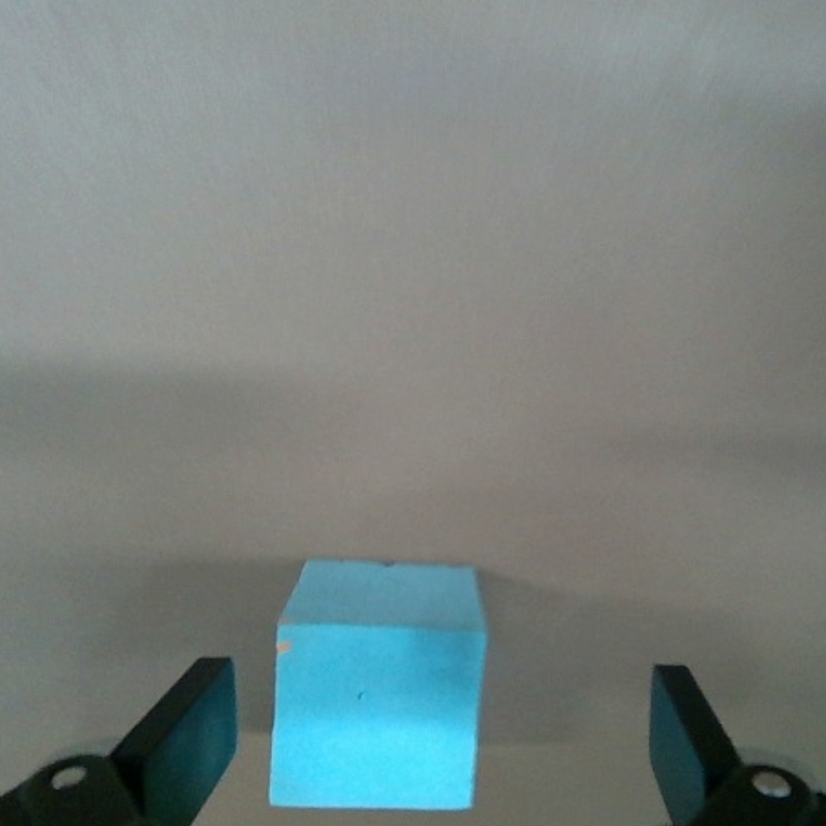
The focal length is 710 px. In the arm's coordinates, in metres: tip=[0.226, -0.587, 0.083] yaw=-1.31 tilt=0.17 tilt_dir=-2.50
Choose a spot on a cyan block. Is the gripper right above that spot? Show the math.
Cyan block: pixel (382, 690)
Going straight down, the gripper lands at: (443, 542)
Error right in the picture ~ -0.019 m
Error up in the picture ~ -0.022 m
Picture right, in the arm's axes = (cos(yaw), sin(yaw)) = (cos(-1.31), sin(-1.31)) = (0.258, -0.966)
Picture up, in the arm's axes = (-sin(yaw), cos(yaw)) = (0.966, 0.258)
Move = error right * picture right + error up * picture up = -0.019 * (0.258, -0.966) + (-0.022) * (0.966, 0.258) = (-0.026, 0.013) m
Goal = tip + move = (0.226, -0.587) + (-0.026, 0.013) = (0.200, -0.574) m
Distance to move = sqrt((-0.026)**2 + 0.013**2) = 0.029 m
Lined up (within 0.02 m)? 0.029 >= 0.02, so no
